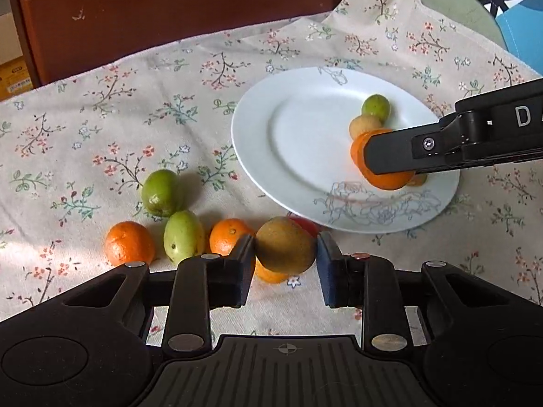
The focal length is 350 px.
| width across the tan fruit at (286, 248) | 1.1 inches |
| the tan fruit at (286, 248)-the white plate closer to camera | the tan fruit |
